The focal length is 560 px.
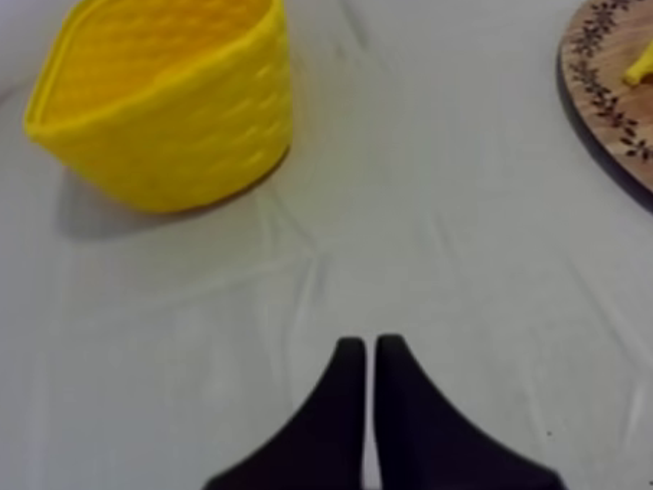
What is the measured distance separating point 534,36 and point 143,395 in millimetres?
406

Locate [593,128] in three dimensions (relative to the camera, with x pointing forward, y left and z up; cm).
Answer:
(33.0, -17.4, 7.7)

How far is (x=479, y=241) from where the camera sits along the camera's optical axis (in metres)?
0.324

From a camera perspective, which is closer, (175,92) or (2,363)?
(175,92)

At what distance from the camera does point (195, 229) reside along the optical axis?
1.331 feet

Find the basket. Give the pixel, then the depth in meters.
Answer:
(166,97), 0.306 meters

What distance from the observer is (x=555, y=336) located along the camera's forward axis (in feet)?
0.898

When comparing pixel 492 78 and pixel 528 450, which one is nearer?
pixel 528 450

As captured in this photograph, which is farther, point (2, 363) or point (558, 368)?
point (2, 363)

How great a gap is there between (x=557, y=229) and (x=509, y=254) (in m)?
0.034

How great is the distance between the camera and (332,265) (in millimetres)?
347

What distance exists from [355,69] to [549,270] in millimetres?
252

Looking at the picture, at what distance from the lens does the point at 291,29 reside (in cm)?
52.8

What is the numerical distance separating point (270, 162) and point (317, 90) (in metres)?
0.098

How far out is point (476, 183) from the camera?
35.0 centimetres

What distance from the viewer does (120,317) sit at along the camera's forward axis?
379mm

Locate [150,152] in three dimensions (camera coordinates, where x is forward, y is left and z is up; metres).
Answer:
(0.343, 0.113, 0.060)

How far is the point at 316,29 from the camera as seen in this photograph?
0.517 meters

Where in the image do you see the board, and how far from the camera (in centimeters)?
[626, 118], 33.0 centimeters
